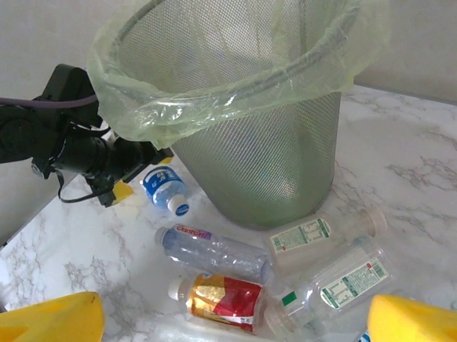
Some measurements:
**Question:** For the blue-capped bottle at (163, 184), what's the left/right correction for the gripper (centimetres)?
**Answer:** left 12.0

**Question:** would 27cm of forward travel leave the gripper short of the blue-capped bottle at (163, 184)
Reply YES or NO.
**Answer:** YES.

